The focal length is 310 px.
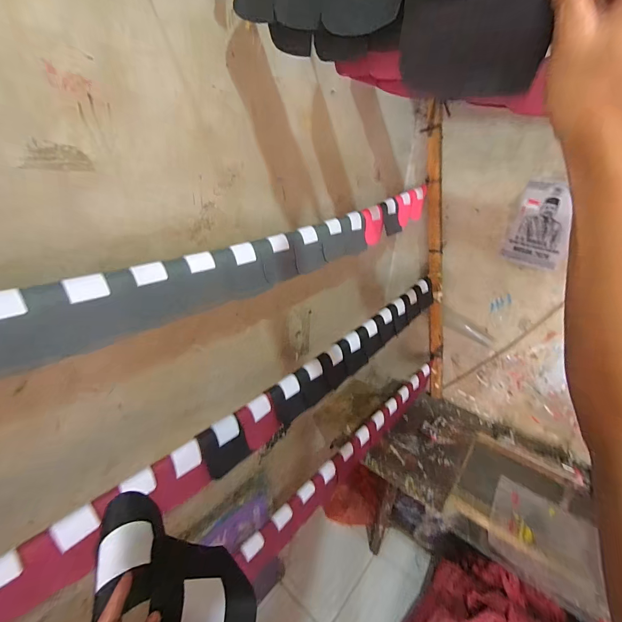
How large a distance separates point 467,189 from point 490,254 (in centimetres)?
28.4

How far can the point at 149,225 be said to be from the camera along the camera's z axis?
2.064ft

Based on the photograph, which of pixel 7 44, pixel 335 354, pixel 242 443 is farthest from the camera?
pixel 335 354

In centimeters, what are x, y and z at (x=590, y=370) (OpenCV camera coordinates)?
(23.1, 4.9, 25.0)

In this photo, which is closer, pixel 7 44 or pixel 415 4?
pixel 415 4

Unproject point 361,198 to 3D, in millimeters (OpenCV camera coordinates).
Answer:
(197, -434, 1189)

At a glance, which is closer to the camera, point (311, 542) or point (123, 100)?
point (123, 100)

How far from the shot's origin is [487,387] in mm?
1379

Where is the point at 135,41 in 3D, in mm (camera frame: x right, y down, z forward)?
(-293, -453, 527)

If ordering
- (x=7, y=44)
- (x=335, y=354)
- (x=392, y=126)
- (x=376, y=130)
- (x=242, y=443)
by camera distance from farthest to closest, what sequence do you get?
(x=392, y=126) > (x=376, y=130) > (x=335, y=354) > (x=242, y=443) > (x=7, y=44)

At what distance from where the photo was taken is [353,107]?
967 millimetres

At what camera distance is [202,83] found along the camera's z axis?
627mm

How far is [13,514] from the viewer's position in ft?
2.024

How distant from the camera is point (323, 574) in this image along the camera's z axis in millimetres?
1360

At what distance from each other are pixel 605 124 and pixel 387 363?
1.741 metres

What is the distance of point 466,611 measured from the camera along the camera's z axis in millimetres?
1101

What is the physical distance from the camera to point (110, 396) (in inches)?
26.85

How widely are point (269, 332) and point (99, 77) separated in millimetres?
707

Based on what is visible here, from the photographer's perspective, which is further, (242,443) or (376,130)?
(376,130)

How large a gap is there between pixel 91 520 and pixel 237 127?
80.4cm

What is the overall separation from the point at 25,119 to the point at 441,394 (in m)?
1.652

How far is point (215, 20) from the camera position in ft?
1.989

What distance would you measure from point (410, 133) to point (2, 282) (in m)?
1.416
